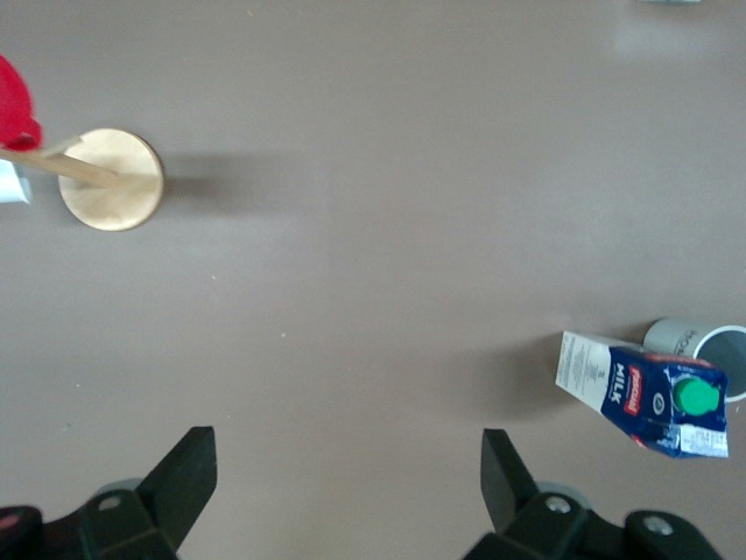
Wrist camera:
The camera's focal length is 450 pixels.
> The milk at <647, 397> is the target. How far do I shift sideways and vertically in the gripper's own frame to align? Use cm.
Move 25.9 centimeters right and 6.3 centimeters down.
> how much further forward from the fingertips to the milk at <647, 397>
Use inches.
9.6 inches in the pointing direction.
